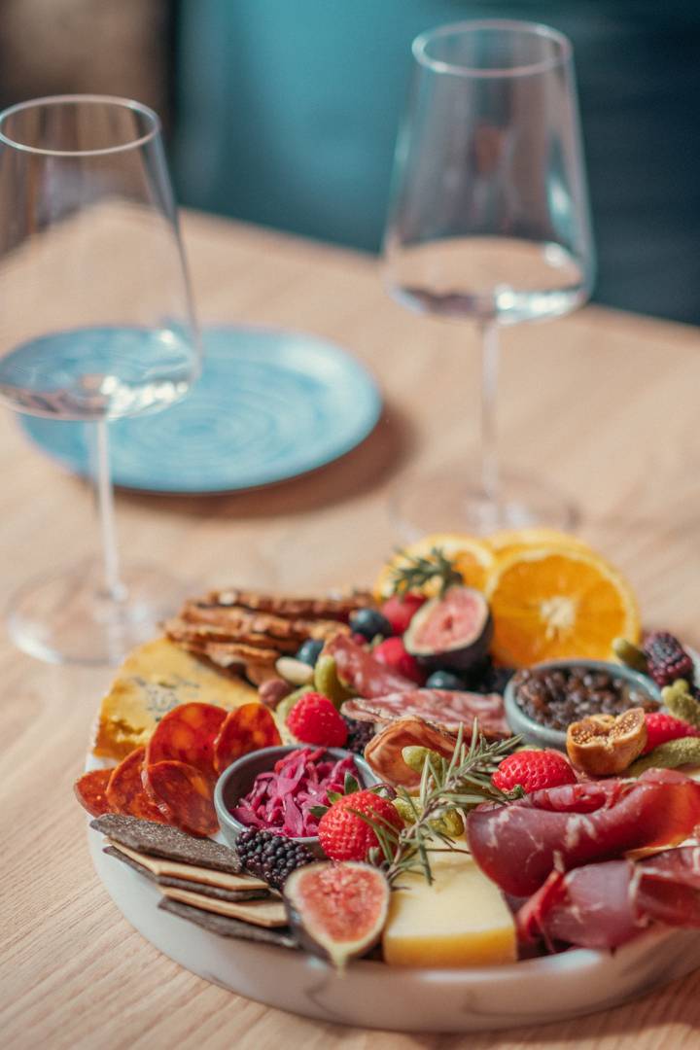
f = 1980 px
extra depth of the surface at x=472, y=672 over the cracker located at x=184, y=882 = 133 millimeters
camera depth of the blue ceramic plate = 1000 millimeters
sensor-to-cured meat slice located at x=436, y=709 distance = 735 millimeters
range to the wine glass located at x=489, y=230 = 902 millimeters
